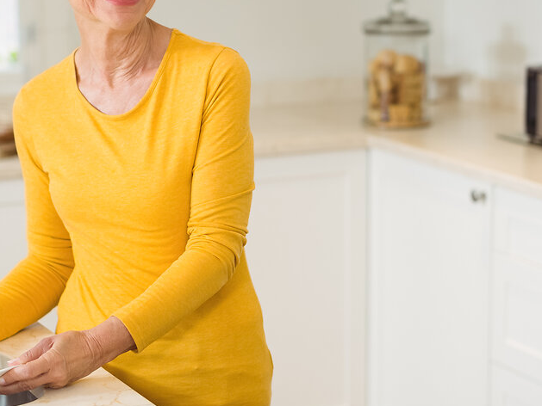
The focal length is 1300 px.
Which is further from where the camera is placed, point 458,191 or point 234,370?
point 458,191

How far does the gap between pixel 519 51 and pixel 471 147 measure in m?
0.68

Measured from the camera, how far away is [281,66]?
3.97 meters

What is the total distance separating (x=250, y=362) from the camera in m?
1.88

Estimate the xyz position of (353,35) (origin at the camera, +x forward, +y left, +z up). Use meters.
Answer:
(4.07, -0.26, 0.53)

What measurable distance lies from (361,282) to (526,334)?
0.68 meters

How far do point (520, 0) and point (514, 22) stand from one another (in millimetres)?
70

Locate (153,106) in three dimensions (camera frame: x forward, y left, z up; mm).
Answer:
(1807, 162, 134)

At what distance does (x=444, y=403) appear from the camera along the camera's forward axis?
131 inches

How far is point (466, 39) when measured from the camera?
4.09m

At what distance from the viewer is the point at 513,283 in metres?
2.99

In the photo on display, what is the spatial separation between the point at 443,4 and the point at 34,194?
8.19 feet

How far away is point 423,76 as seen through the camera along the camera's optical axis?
3570 millimetres

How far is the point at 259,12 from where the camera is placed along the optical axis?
3.92 metres

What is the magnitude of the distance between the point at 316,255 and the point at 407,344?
0.34 m

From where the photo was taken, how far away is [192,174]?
5.92ft

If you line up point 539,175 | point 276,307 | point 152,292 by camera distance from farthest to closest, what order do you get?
point 276,307, point 539,175, point 152,292

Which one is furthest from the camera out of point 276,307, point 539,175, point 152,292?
point 276,307

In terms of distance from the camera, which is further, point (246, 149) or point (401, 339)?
point (401, 339)

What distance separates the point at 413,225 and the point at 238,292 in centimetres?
152

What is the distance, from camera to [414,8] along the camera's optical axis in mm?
4118

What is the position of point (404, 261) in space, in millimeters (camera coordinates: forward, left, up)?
(3405, -349, -154)

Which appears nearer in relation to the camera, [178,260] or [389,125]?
[178,260]
